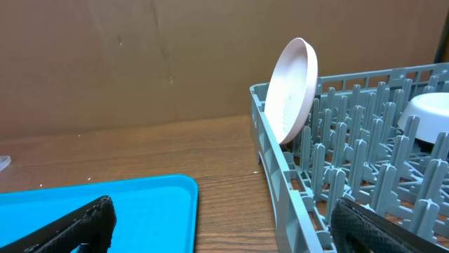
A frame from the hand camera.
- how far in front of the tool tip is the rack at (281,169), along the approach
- 12.5 cm
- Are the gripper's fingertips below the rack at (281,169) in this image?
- yes
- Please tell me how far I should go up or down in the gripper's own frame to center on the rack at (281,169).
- down by 6.8 cm
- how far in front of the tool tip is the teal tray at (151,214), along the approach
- 17.9 cm
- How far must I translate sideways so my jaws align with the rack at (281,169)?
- right by 6.0 cm
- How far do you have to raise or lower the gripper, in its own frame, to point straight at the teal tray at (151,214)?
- down by 18.9 cm
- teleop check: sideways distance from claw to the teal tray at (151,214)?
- left by 10.8 cm
